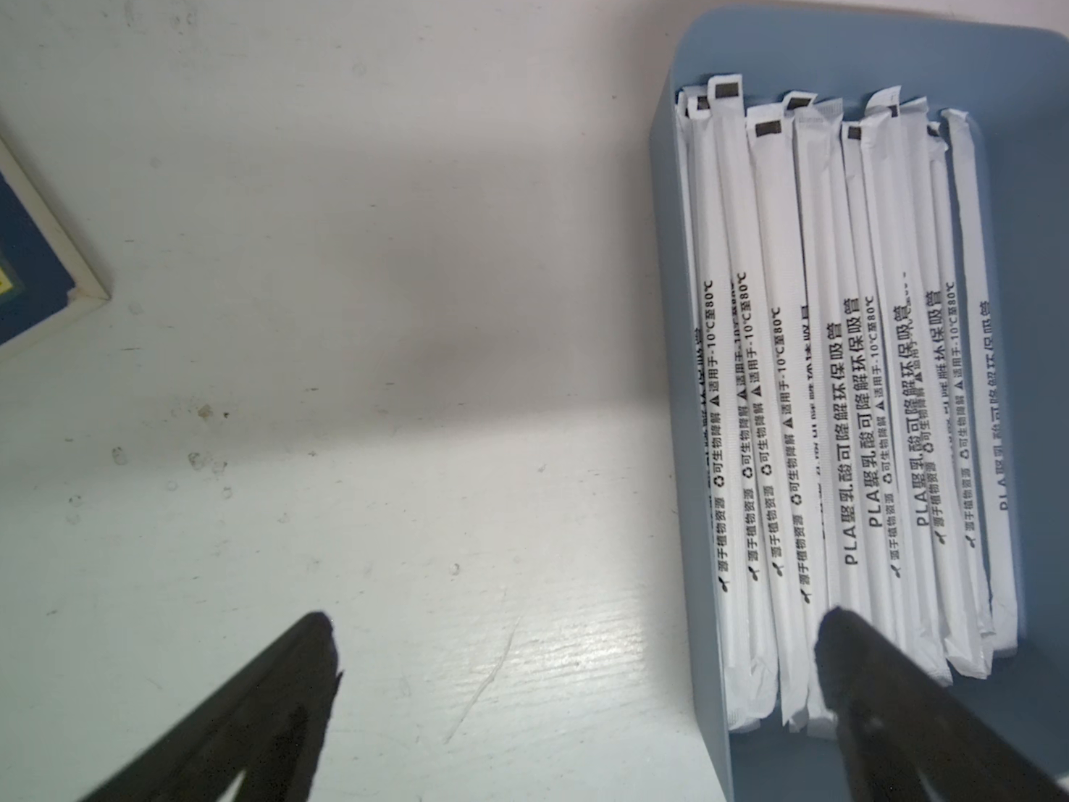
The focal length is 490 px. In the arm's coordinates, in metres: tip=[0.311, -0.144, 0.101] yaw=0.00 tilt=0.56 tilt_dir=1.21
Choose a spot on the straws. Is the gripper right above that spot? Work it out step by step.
Straws: at (841, 383)
Going straight down, the gripper lands at: (537, 516)
Offset right in the picture ≈ 0.128 m
Offset up in the picture ≈ 0.047 m
Picture right, in the arm's axes = (cos(yaw), sin(yaw)) = (cos(0.00), sin(0.00)) = (1.000, 0.000)
Picture up, in the arm's axes = (-sin(yaw), cos(yaw)) = (0.000, 1.000)
Move = offset right * picture right + offset up * picture up = 0.128 * (1.000, 0.000) + 0.047 * (0.000, 1.000) = (0.128, 0.047) m
New position = tip + move = (0.311, -0.144) + (0.128, 0.047) = (0.439, -0.097) m
Distance to move = sqrt(0.128^2 + 0.047^2) = 0.136 m
Lined up (within 0.02 m)? 0.136 >= 0.02, so no
